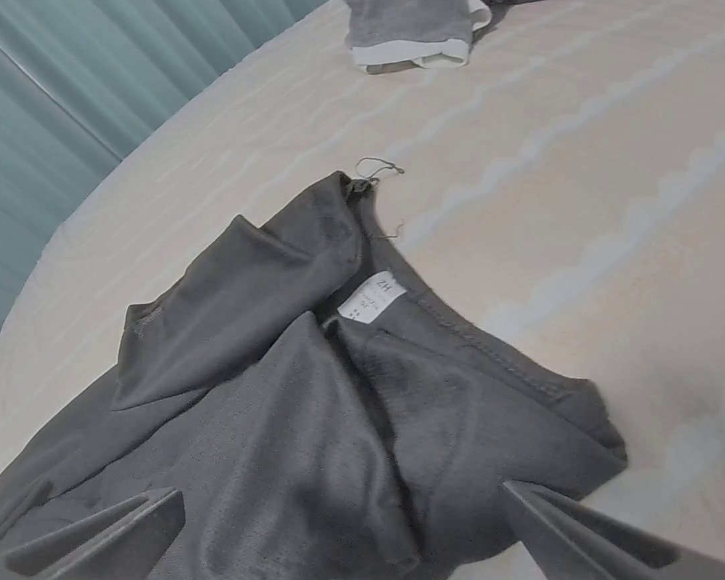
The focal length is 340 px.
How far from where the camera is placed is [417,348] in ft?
0.445

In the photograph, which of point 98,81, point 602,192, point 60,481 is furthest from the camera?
point 98,81

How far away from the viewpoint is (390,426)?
0.123m

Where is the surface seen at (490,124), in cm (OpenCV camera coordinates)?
(8.5, -10.9, 21.2)

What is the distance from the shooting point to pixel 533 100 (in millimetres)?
209

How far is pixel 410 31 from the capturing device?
29.6cm

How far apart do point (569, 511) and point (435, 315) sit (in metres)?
0.095

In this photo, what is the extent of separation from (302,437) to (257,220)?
0.637 ft

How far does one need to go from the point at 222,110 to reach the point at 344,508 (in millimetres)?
711

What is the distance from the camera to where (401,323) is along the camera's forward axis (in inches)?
6.01

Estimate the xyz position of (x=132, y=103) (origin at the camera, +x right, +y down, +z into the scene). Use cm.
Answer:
(-96.1, -82.4, 120.4)

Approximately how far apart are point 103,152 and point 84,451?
1628 millimetres

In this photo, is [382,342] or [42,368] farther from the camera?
[42,368]

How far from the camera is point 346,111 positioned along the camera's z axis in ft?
1.037

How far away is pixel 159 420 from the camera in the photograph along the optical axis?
0.593 ft

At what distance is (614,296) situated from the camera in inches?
4.69

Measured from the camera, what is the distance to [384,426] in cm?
12.4

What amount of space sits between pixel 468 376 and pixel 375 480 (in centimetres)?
4.9

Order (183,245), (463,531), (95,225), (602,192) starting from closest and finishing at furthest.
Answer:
(463,531) < (602,192) < (183,245) < (95,225)

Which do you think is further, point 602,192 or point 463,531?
point 602,192

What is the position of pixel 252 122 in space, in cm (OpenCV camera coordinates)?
(-14.7, -23.3, 43.9)

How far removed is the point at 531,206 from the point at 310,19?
1.045 meters

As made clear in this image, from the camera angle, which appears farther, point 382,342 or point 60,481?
point 60,481
